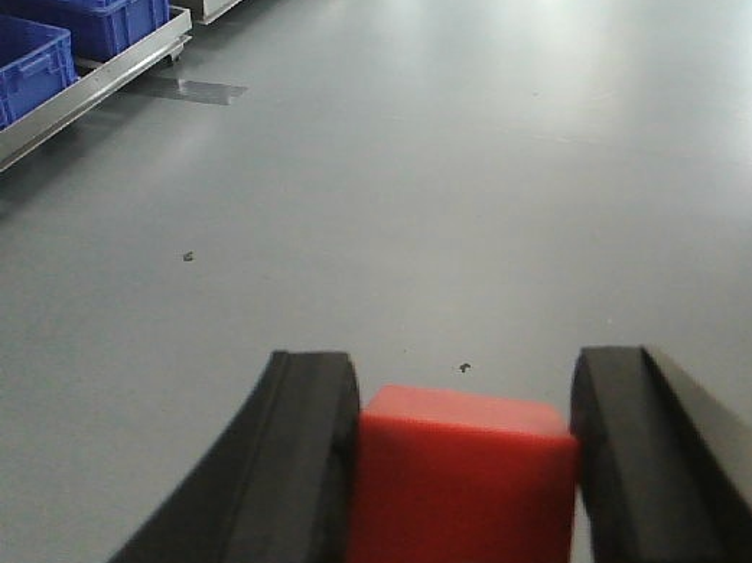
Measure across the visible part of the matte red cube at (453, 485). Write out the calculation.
Physical size ≈ 3.3 cm
Edge pixels: (356, 478), (574, 495)
Size in the image = √((574 − 356)² + (495 − 478)²) = 219 px
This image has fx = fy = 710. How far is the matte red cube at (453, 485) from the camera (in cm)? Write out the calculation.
Depth = focal length × physical size / size in the image = 710 × 3.3 / 219 = 10.7 cm
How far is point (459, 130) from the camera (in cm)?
217.1
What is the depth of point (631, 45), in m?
2.643
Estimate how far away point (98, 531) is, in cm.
116.4
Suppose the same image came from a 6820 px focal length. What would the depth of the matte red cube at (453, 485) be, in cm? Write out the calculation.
Depth = focal length × physical size / size in the image = 6820 × 3.3 / 219 = 102.8 cm
